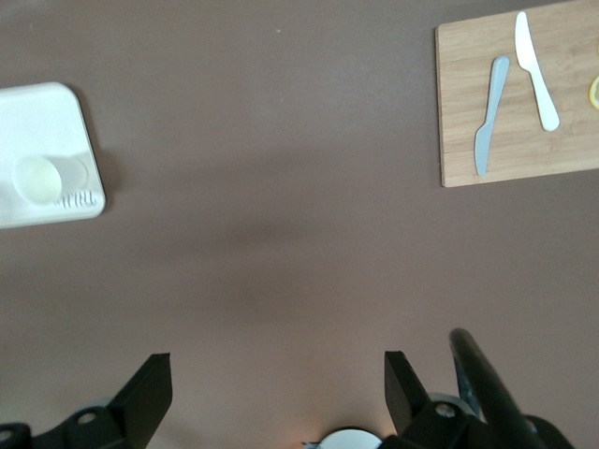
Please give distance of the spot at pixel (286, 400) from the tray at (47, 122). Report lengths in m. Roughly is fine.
Approximately 0.67 meters.
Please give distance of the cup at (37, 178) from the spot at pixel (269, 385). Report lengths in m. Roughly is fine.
Approximately 0.54 meters.
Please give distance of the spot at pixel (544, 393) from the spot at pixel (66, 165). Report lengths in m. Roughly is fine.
Approximately 0.94 meters.
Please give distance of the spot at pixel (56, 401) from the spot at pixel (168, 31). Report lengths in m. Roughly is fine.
Approximately 0.77 meters.
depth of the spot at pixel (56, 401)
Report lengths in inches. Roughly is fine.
Approximately 30 inches.
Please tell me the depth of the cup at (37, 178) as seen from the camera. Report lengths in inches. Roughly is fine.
Approximately 21 inches.
